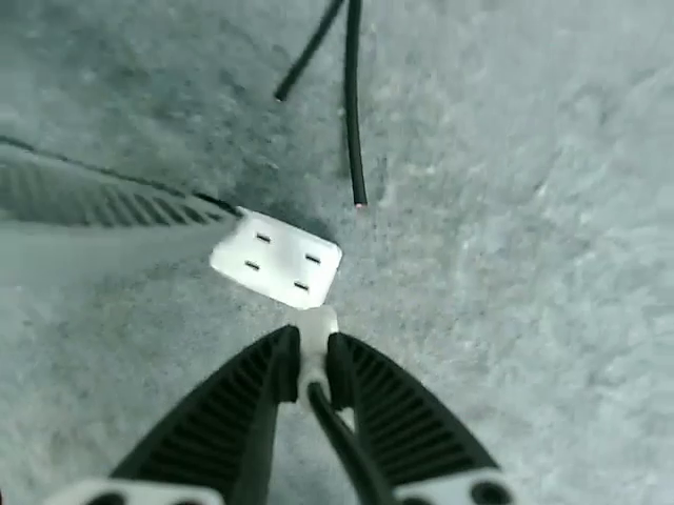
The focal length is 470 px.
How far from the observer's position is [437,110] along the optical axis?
0.689 feet

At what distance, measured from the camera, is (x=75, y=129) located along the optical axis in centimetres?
20.8

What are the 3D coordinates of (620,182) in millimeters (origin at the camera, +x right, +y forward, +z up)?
(119, 209, 31)

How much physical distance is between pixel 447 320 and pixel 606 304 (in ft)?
0.227

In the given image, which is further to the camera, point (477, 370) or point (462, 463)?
point (477, 370)

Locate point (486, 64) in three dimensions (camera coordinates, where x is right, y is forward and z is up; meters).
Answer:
(0.061, 0.211, 0.084)

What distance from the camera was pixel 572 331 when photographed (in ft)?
0.676

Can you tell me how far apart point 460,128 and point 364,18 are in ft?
0.214

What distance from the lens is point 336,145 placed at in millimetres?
209

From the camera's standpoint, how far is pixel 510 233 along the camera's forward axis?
20.7 centimetres

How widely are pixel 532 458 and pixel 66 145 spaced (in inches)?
9.59

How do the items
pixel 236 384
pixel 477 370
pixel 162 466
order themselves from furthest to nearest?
pixel 477 370
pixel 236 384
pixel 162 466

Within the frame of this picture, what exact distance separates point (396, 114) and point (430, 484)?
0.167m

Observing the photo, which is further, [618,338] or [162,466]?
[618,338]

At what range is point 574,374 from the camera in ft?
0.675

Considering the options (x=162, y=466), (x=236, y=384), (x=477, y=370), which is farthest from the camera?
(x=477, y=370)

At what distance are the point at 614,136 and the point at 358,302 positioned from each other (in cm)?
13.5

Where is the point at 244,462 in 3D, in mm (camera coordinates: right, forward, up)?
(-18, 83, -36)

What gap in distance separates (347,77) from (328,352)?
5.30 inches

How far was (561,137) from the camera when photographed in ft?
0.689

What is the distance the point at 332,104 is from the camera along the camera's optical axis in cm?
21.0

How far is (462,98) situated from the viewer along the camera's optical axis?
211 millimetres
